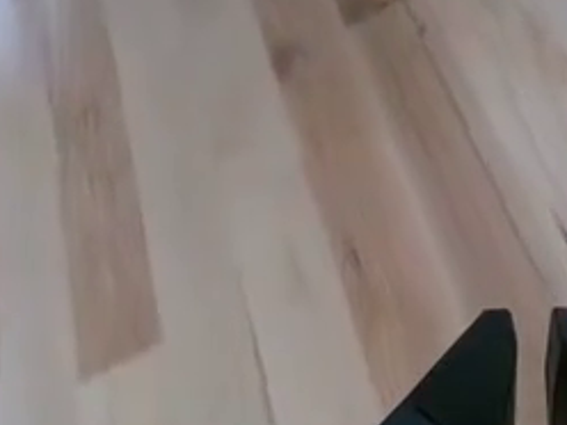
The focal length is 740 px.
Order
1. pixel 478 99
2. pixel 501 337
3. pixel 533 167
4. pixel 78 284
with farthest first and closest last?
pixel 78 284
pixel 478 99
pixel 533 167
pixel 501 337

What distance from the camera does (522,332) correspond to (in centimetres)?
26.8

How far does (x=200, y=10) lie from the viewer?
44.2cm

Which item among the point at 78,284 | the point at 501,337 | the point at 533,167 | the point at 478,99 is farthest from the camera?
the point at 78,284

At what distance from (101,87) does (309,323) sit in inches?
8.28

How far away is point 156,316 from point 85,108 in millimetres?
149

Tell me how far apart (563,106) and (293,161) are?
129 mm

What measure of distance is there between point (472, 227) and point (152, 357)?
0.156m

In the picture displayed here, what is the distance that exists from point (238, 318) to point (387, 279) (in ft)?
0.232

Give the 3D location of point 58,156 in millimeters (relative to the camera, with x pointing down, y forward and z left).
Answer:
(-30, 445, 119)

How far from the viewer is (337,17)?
15.23 inches

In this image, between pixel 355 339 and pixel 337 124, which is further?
pixel 337 124

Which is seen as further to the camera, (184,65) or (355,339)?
(184,65)

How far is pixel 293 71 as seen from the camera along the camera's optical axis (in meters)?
0.385

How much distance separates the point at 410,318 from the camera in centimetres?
29.5

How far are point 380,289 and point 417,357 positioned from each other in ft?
0.114

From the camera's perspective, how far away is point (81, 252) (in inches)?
15.91

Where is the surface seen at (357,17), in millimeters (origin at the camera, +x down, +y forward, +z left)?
(-99, 380, -39)

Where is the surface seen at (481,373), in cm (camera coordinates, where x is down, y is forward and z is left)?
(1.8, 7.9, -2.2)

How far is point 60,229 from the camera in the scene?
419 mm

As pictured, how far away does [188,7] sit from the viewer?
1.470ft

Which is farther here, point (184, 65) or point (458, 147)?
point (184, 65)

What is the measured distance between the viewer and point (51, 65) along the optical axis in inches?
19.13
